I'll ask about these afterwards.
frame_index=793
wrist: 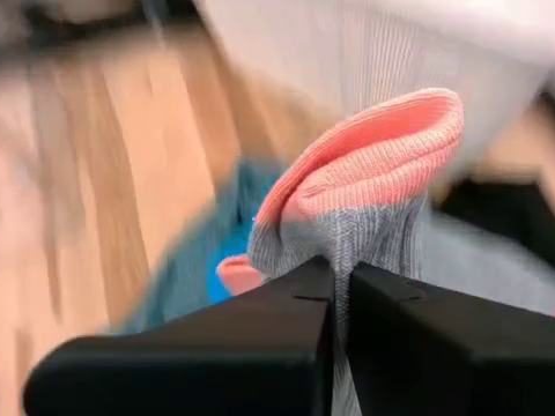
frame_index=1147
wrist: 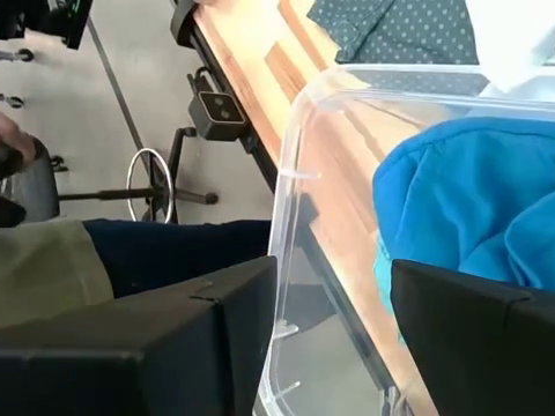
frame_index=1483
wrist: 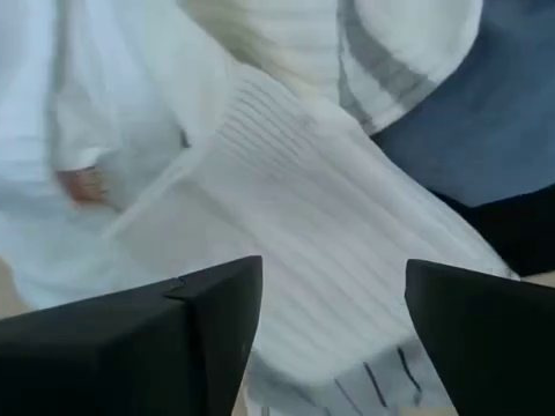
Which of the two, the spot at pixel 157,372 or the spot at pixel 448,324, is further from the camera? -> the spot at pixel 448,324
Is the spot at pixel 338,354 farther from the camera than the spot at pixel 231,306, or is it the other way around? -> the spot at pixel 338,354
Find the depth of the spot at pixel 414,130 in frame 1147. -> ~0.283 metres
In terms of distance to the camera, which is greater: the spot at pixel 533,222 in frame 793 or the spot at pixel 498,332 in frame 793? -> the spot at pixel 533,222 in frame 793
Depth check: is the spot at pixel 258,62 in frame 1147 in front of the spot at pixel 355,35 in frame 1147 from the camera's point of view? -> no
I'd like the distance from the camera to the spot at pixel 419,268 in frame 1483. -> ~0.092 metres
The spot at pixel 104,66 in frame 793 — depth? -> ~0.551 metres
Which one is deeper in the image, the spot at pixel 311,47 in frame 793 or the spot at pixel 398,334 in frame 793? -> the spot at pixel 311,47 in frame 793
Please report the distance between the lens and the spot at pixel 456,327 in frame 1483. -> ~0.075 metres
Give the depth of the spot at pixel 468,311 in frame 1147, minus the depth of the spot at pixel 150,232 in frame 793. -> -0.349 metres
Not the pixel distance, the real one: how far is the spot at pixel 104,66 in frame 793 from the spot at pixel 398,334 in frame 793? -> ~0.600 metres
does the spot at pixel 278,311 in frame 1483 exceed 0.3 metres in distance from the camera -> no
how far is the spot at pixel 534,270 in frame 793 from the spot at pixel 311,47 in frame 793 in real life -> ~0.264 metres
